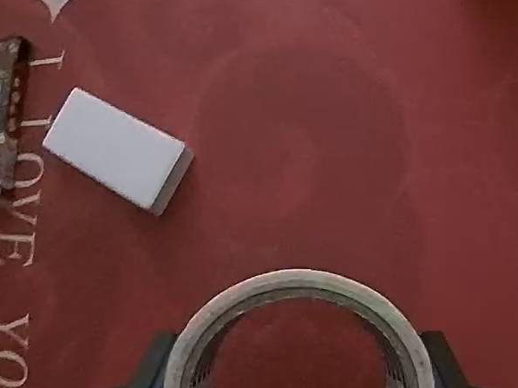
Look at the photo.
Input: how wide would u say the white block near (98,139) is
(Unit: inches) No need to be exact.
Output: approximately 1 in
